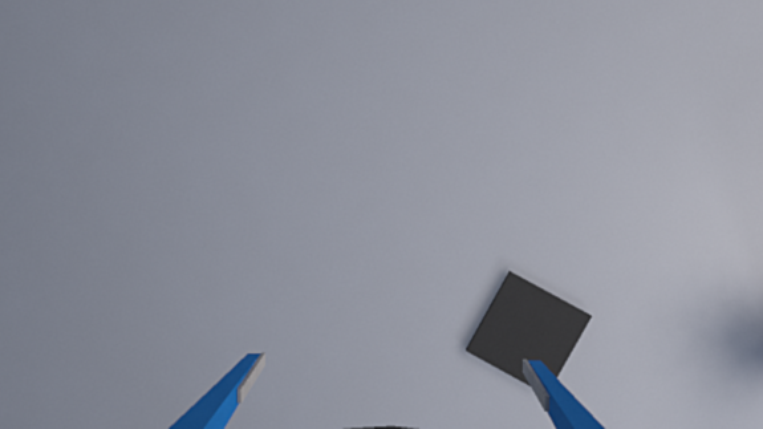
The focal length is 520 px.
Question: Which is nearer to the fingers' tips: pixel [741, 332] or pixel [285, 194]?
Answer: Pixel [285, 194]

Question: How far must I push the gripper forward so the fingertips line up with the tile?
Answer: Approx. 0.277m

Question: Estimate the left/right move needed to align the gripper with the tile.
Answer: 0.113m right

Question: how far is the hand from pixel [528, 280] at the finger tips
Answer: Approx. 0.311m

